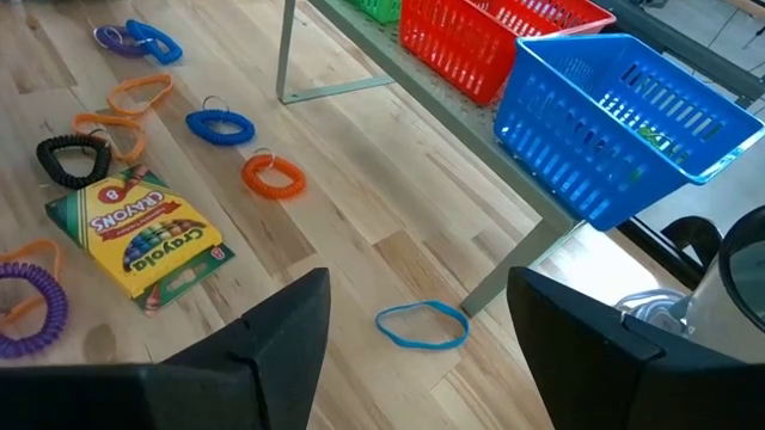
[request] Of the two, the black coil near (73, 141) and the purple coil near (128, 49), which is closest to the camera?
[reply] The black coil.
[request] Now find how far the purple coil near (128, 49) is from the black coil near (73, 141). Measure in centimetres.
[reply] 15.0 cm.
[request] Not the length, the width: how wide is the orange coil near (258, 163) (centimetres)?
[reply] 5.7 cm.
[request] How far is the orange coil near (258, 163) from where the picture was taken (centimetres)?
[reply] 36.0 cm.
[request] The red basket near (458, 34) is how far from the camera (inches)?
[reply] 10.0 in.
